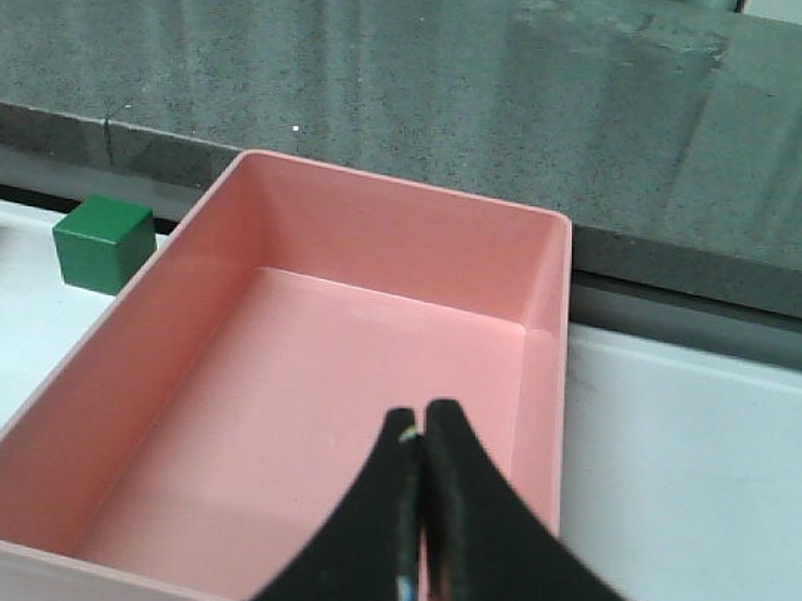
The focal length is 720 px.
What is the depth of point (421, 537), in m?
0.089
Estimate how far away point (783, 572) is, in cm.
41.0
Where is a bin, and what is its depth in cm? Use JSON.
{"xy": [556, 276], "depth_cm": 48.4}
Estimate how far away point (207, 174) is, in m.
0.540
